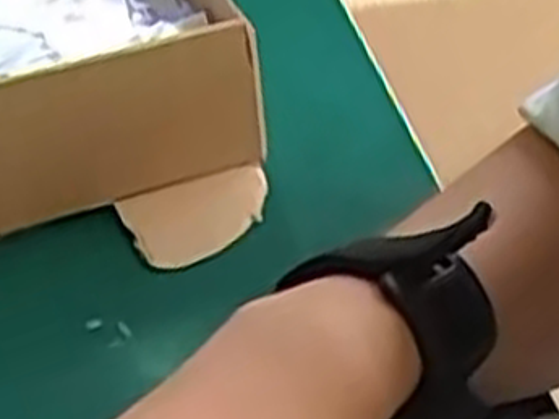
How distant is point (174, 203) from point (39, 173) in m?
0.059

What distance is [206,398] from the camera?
10.96 inches

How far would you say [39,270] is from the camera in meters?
0.497

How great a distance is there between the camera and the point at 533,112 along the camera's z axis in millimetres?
423

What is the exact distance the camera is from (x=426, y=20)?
2.716ft

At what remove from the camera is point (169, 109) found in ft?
1.702

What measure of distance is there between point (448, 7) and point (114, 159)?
0.385 metres

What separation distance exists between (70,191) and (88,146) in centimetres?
2.3

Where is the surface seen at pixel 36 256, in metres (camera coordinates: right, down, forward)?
(-0.101, 0.019, 0.508)

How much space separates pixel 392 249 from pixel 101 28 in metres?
0.280

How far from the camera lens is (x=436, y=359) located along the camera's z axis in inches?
12.62

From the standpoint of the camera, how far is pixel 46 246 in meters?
0.511

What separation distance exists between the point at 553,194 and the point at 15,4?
29.0 cm

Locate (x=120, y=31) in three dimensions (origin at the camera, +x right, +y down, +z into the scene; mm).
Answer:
(-73, -82, 557)

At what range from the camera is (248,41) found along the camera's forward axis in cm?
51.2

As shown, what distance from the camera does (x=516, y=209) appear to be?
384 mm

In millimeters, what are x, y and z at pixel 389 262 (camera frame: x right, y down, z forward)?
(29, 14, 317)
